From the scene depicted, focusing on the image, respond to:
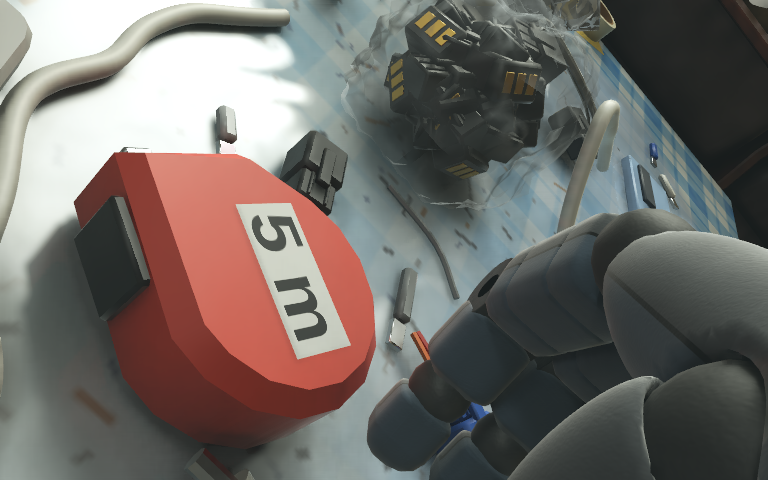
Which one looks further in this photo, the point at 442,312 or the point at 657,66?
the point at 657,66

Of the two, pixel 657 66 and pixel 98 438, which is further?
pixel 657 66

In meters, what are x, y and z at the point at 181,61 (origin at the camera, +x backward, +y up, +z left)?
(-0.228, 0.058, 0.066)

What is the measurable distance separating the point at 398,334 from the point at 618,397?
16.0 cm

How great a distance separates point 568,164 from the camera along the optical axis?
42.4 cm

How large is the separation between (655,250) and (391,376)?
0.138m

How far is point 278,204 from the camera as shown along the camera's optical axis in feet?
0.580

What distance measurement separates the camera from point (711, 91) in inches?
43.09

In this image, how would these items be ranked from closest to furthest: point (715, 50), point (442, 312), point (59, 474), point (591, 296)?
point (591, 296)
point (59, 474)
point (442, 312)
point (715, 50)

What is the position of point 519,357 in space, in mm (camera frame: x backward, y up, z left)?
(-148, -25, -29)

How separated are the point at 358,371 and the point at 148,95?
10.7 cm

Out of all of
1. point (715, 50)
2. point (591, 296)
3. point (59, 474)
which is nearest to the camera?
point (591, 296)

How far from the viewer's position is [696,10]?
1064 millimetres

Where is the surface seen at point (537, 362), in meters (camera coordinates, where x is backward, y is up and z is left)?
(-0.154, -0.027, -0.034)

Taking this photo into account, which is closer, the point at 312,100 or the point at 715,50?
the point at 312,100

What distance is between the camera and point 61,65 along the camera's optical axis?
7.23 inches

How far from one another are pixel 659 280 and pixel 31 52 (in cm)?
17.2

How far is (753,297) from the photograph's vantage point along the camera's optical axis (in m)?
0.075

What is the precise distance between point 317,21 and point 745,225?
1095mm

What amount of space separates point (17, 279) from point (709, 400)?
14.3 cm

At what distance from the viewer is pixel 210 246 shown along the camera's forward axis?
0.155 m

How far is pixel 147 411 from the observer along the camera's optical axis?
0.161 m

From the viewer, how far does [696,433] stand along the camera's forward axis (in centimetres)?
6.5
